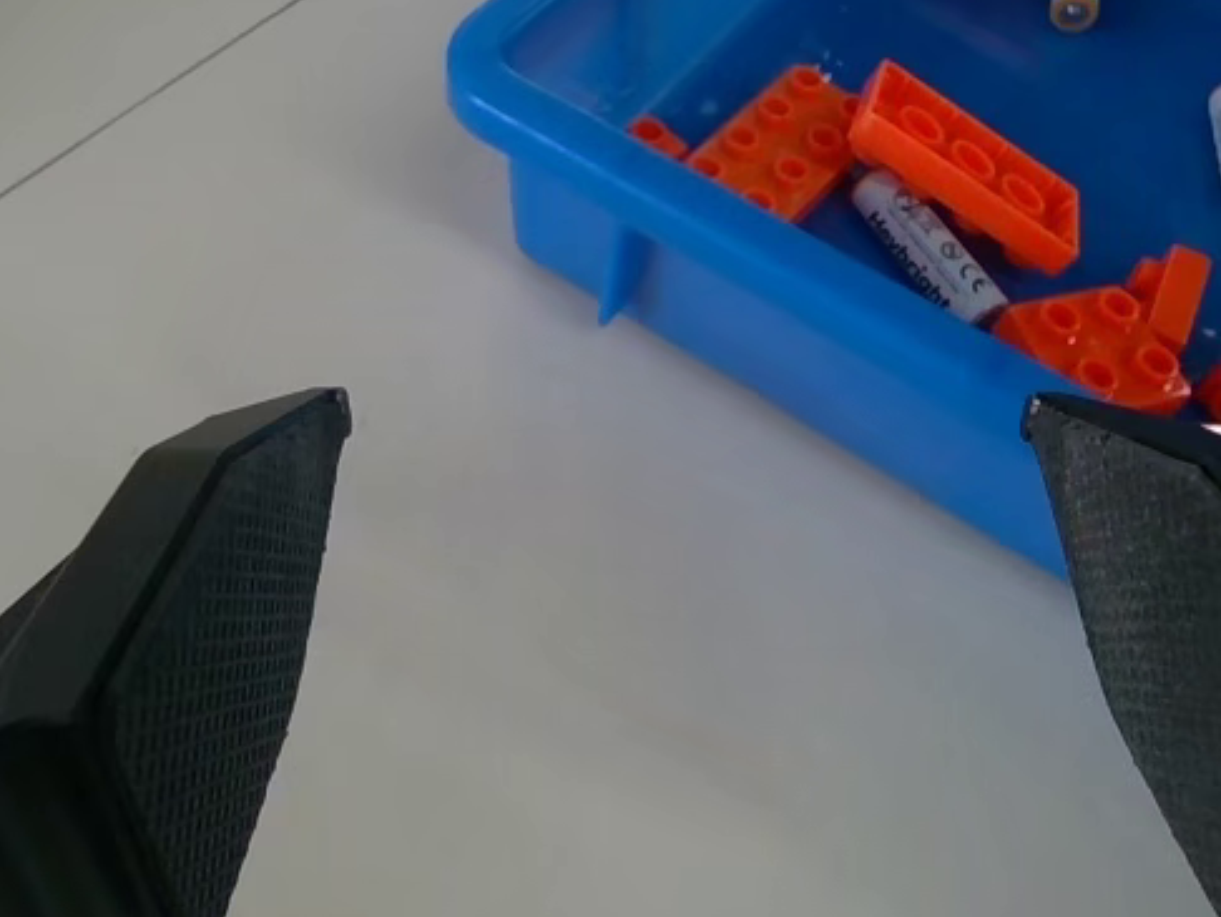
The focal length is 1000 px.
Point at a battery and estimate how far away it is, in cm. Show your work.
Pixel: (945, 275)
Opposite edges: (861, 181), (987, 317)
Span in pixels = sqrt((987 - 861)^2 + (317 - 181)^2) = 185 px
Real span: about 4.5 cm
Distance from the camera = focal length * real span / span in pixels = 1000 * 4.5 / 185 = 24.3 cm
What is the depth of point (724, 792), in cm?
17.4
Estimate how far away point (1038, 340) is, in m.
0.211
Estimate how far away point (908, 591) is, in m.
0.199
